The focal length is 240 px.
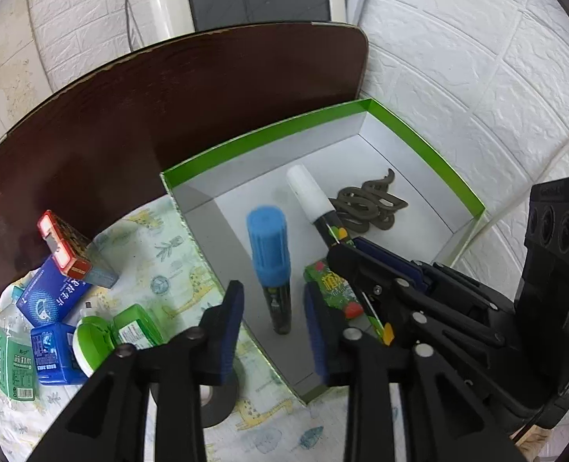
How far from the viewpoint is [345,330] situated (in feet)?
0.267

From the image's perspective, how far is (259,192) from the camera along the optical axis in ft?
0.831

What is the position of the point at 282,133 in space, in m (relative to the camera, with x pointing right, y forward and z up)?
(-0.002, 0.227, 0.098)

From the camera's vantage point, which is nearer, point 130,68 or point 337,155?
point 130,68

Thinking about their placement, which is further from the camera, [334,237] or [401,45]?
[401,45]

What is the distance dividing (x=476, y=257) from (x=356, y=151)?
216mm

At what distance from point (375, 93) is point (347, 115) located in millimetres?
56

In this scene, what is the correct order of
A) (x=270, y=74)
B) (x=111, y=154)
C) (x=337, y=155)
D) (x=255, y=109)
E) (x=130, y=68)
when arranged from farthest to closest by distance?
(x=337, y=155) → (x=255, y=109) → (x=270, y=74) → (x=111, y=154) → (x=130, y=68)

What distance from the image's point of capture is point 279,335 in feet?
0.613

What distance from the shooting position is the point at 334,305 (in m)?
0.185

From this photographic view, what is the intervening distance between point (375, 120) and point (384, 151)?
4.5cm

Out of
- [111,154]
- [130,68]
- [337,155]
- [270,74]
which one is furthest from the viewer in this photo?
[337,155]

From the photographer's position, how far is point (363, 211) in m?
0.222

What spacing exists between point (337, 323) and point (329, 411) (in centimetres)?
13.8

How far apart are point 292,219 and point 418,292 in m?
0.164

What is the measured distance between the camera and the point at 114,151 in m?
0.150

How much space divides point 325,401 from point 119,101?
11.22 inches

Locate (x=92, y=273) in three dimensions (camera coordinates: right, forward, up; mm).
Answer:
(-157, 148, -36)

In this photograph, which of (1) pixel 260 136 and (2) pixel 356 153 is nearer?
(1) pixel 260 136

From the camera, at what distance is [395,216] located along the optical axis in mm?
259

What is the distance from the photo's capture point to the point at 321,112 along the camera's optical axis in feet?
0.776

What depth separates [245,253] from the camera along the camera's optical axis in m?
0.221

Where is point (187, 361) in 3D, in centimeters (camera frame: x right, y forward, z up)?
(-3.0, 6.3, -4.2)
